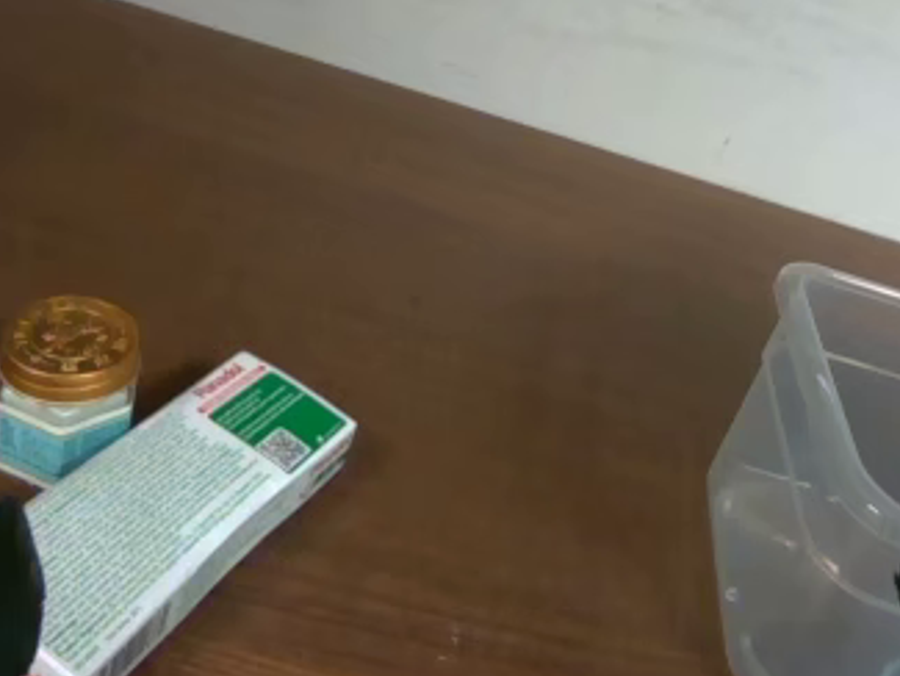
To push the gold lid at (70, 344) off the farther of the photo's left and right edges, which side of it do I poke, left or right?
left

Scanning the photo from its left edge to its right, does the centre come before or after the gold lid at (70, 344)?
after

